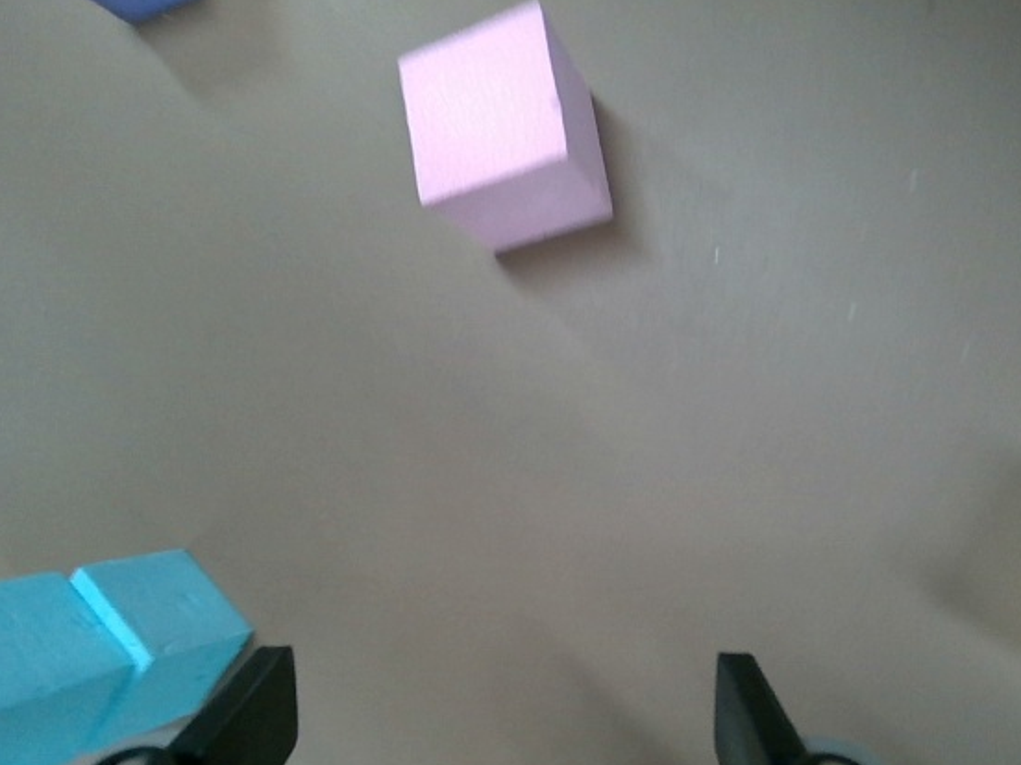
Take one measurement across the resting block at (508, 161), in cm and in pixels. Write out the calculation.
Actual size ≈ 8.7 cm
Edges: (470, 28), (532, 241)
Apparent size = √((532 − 470)² + (241 − 28)²) = 222 px
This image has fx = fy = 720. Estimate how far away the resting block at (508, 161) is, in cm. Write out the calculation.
Depth = focal length × actual size ÷ apparent size = 720 × 8.7 ÷ 222 = 28.2 cm
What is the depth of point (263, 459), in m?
0.37
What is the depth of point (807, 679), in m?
0.27
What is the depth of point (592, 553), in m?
0.30
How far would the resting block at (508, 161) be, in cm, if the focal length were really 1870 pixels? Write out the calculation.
Depth = focal length × actual size ÷ apparent size = 1870 × 8.7 ÷ 222 = 73.3 cm
